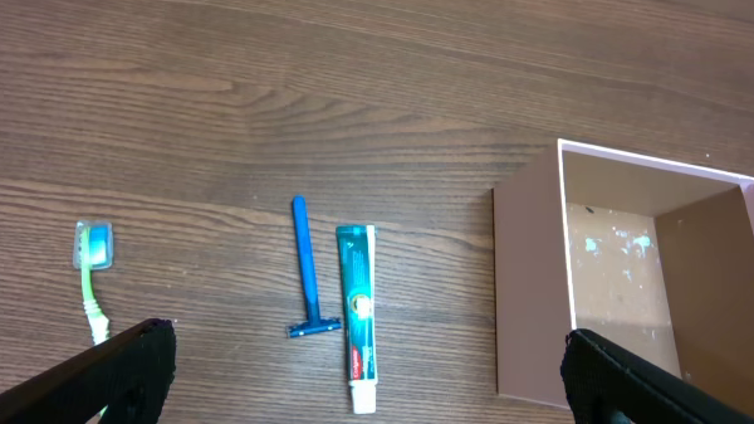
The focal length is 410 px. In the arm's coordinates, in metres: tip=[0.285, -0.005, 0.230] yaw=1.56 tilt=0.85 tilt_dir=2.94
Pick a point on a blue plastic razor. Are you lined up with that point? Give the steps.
Blue plastic razor: pixel (300, 254)
Where the gripper would land if it went straight down: (300, 354)
Gap right in the picture ≈ -0.005 m
Gap up in the picture ≈ 0.075 m
Picture right, in the arm's axes = (cos(yaw), sin(yaw)) = (cos(1.56), sin(1.56)) = (0.011, 1.000)
Picture up, in the arm's axes = (-sin(yaw), cos(yaw)) = (-1.000, 0.011)
Move = gap right * picture right + gap up * picture up = -0.005 * (0.011, 1.000) + 0.075 * (-1.000, 0.011) = (-0.075, -0.004) m
Goal = tip + move = (0.285, -0.005) + (-0.075, -0.004) = (0.210, -0.009) m
Distance to move = sqrt((-0.075)^2 + (-0.004)^2) = 0.075 m
Lined up (within 0.02 m)? 0.075 >= 0.02, so no
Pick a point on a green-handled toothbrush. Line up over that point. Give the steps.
Green-handled toothbrush: pixel (93, 310)
Where the gripper would land if it went straight down: (300, 354)
Gap right in the picture ≈ -0.149 m
Gap up in the picture ≈ 0.027 m
Picture right, in the arm's axes = (cos(yaw), sin(yaw)) = (cos(1.56), sin(1.56)) = (0.011, 1.000)
Picture up, in the arm's axes = (-sin(yaw), cos(yaw)) = (-1.000, 0.011)
Move = gap right * picture right + gap up * picture up = -0.149 * (0.011, 1.000) + 0.027 * (-1.000, 0.011) = (-0.029, -0.149) m
Goal = tip + move = (0.285, -0.005) + (-0.029, -0.149) = (0.256, -0.154) m
Distance to move = sqrt((-0.029)^2 + (-0.149)^2) = 0.152 m
Lined up to begin with (within 0.02 m)? 0.152 >= 0.02, so no
